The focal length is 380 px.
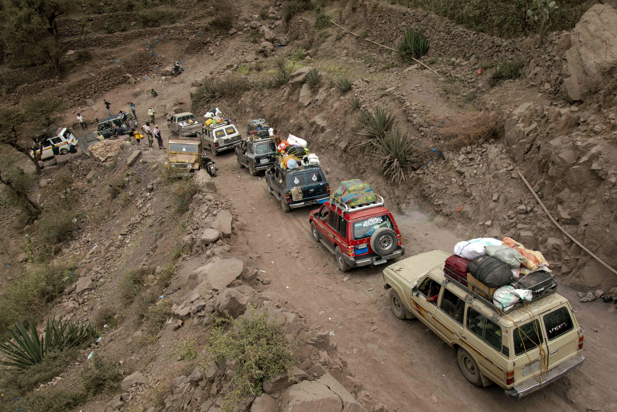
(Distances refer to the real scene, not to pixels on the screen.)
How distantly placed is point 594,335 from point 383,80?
13.0 m

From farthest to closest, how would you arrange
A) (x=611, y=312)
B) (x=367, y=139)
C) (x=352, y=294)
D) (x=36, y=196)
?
(x=36, y=196) > (x=367, y=139) > (x=352, y=294) > (x=611, y=312)

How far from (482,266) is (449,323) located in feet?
4.24

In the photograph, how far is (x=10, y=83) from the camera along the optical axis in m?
32.7

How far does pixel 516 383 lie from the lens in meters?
4.98

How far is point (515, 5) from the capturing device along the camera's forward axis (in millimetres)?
13445

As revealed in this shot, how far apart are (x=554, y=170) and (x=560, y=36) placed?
5046 mm

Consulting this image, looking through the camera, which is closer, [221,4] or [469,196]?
[469,196]

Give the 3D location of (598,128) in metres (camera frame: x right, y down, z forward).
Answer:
(6.12, -1.62, 7.70)

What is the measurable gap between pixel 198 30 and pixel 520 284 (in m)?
36.4

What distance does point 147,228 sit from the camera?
14.8 meters

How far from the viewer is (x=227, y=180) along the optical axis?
17.3 m

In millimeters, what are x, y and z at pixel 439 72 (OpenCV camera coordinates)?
(5451, -5543, 15481)

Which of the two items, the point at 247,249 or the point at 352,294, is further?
the point at 247,249

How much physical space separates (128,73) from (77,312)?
86.8 ft

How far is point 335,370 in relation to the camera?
5580 millimetres

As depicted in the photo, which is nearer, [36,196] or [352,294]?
[352,294]

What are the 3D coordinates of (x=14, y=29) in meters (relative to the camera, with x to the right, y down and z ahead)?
(-21.89, -13.17, 29.51)

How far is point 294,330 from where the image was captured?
5696 millimetres

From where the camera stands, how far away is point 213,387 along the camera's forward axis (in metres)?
5.21

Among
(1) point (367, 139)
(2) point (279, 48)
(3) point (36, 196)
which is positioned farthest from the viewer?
(2) point (279, 48)

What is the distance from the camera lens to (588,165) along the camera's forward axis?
7.53 metres

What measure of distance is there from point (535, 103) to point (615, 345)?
21.3ft
